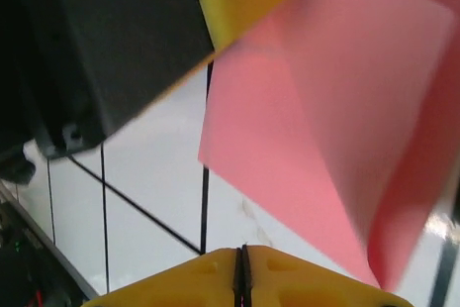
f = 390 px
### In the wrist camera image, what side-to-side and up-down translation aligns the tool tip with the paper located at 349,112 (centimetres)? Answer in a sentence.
Correction is 3.3 centimetres right and 2.2 centimetres up.

